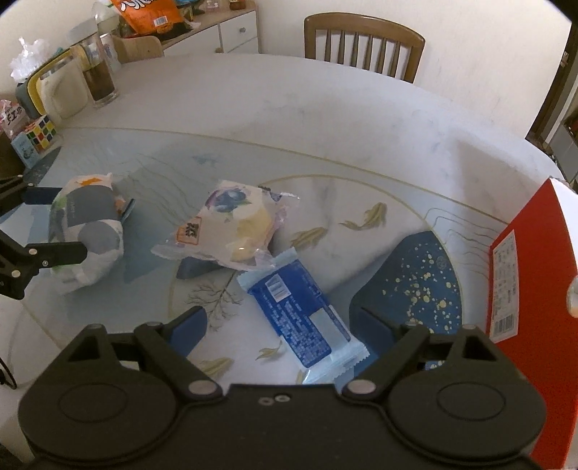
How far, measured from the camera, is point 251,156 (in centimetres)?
26.4

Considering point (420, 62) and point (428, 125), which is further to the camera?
point (420, 62)

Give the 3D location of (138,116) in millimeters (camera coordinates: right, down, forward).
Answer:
(-225, -200, 321)

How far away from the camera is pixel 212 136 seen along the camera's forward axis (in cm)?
28.3

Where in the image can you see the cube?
[40, 135]

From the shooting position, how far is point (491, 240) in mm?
214

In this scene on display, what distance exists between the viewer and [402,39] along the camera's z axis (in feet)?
2.072

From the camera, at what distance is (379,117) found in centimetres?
30.8

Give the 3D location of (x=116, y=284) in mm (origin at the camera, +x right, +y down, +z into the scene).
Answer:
(-143, 28, 191)

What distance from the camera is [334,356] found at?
6.05 inches

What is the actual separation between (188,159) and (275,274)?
0.557ft

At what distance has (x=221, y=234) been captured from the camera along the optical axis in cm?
15.6

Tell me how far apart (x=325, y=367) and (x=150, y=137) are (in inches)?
12.67

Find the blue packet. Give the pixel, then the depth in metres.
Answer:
(303,318), 0.166 metres

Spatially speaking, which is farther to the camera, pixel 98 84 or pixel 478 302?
pixel 98 84

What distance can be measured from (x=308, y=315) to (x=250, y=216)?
7.1 centimetres

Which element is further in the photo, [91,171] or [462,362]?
[91,171]

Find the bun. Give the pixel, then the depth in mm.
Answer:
(231, 227), 157 mm

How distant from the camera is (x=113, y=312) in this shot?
0.584 feet

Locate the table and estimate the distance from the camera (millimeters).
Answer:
[325, 119], 299 millimeters

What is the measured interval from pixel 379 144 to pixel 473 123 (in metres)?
0.224

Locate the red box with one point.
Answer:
[531,260]
